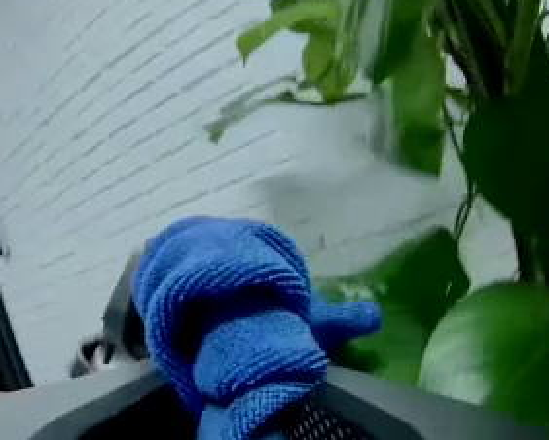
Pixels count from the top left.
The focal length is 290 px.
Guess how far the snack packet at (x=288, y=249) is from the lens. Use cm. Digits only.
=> Not visible.
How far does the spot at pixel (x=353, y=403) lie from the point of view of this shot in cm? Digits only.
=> 7.1
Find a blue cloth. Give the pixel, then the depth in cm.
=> (x=224, y=335), 7.8 centimeters
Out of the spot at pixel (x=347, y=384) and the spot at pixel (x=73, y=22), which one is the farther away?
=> spot at pixel (x=73, y=22)
